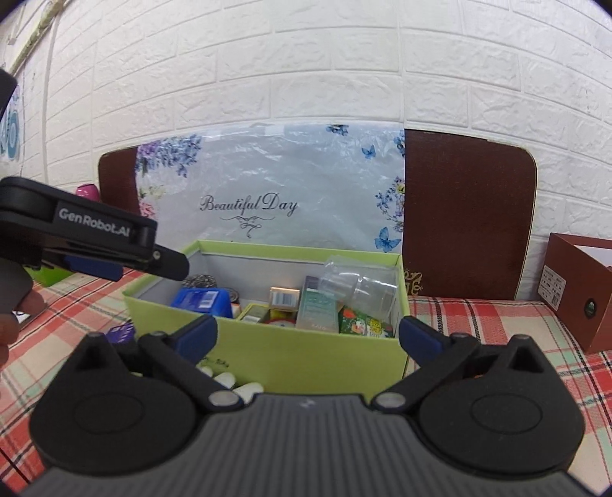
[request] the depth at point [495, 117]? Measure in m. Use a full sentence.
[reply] Point [495, 117] lies at roughly 0.317m from the camera.
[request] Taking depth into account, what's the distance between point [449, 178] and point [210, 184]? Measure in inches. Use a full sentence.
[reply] Point [449, 178] and point [210, 184] sit about 14.3in from each other.
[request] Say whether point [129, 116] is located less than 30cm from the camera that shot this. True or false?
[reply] false
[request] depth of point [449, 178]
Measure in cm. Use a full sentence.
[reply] The camera sees point [449, 178] at a depth of 34.7cm.
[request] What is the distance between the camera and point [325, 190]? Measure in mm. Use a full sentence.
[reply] From the viewpoint of this photo, point [325, 190] is 396mm away.
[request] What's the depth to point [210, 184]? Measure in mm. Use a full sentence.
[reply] The camera sees point [210, 184] at a depth of 438mm.
